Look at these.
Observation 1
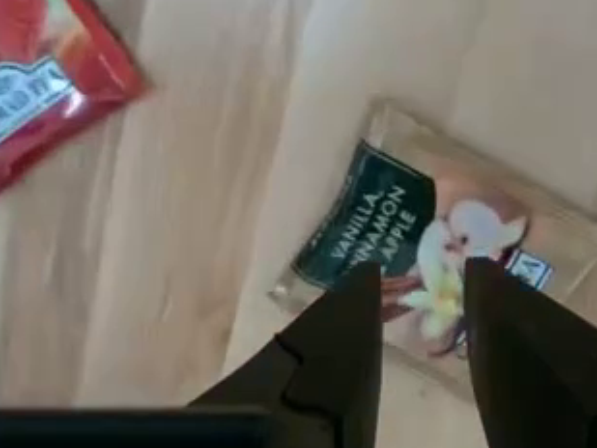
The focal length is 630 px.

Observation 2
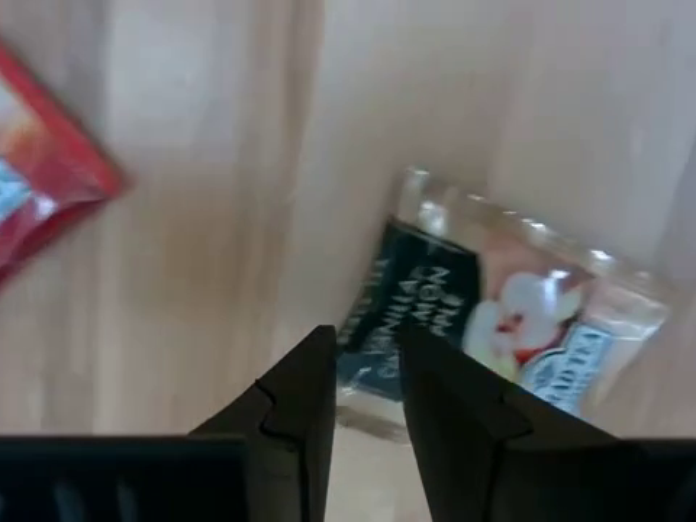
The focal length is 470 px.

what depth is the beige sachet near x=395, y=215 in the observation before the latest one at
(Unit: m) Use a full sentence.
The beige sachet near x=395, y=215 in the observation before the latest one is at a depth of 0.173 meters.

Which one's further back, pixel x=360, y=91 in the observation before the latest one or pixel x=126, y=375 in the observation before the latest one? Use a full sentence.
Out of pixel x=360, y=91 in the observation before the latest one and pixel x=126, y=375 in the observation before the latest one, the one further from the camera is pixel x=126, y=375 in the observation before the latest one.

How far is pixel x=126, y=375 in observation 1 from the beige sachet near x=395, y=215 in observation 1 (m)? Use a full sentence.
Pixel x=126, y=375 in observation 1 and the beige sachet near x=395, y=215 in observation 1 are 0.100 meters apart.

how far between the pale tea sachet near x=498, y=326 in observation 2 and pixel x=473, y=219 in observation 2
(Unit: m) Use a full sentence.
Between the pale tea sachet near x=498, y=326 in observation 2 and pixel x=473, y=219 in observation 2, the distance is 0.028 meters.

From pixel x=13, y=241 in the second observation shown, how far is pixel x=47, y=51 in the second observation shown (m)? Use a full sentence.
Going straight from pixel x=13, y=241 in the second observation shown to pixel x=47, y=51 in the second observation shown covers 0.042 meters.

